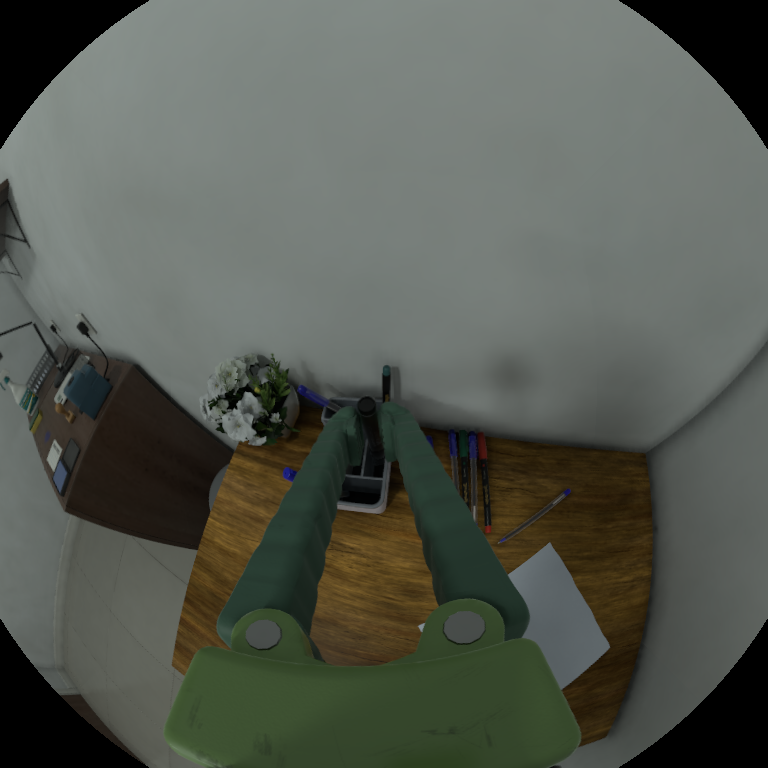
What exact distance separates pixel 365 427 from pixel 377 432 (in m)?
0.016

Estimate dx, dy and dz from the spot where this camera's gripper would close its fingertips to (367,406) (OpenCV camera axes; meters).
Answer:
(-0.002, -0.021, -0.017)

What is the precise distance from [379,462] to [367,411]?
122 mm

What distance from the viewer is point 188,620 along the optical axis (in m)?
0.217

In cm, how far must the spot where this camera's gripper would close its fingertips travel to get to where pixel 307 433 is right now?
20.2

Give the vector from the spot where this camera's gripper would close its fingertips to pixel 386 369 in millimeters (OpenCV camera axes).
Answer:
(14, -53, 43)

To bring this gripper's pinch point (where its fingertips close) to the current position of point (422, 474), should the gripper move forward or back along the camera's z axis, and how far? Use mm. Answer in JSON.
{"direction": "back", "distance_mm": 110}

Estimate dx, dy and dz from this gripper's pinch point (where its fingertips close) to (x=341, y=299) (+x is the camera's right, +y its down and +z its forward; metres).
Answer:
(-0.027, -0.115, 0.004)

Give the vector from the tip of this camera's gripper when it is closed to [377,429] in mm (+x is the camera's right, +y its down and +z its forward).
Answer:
(5, 2, 9)

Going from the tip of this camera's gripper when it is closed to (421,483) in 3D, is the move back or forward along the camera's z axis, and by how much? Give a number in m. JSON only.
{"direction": "back", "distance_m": 0.119}

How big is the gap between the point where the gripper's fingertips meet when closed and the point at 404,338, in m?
0.092

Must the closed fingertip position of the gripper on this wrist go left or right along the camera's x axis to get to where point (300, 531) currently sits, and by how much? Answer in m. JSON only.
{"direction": "left", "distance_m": 0.019}

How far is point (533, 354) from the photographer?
23.0 cm

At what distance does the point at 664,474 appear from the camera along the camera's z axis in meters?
0.254

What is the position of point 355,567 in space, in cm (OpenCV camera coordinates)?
(-3.5, 22.9, 28.3)

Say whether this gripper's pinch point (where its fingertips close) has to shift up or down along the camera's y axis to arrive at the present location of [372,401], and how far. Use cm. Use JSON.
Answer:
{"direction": "up", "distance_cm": 2.5}

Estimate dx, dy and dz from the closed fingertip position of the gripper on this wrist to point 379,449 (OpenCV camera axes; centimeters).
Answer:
(0.7, 2.9, 4.6)

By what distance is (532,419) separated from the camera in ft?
1.044

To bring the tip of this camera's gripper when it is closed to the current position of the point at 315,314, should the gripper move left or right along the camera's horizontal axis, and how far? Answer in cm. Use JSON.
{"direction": "left", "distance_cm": 5.7}
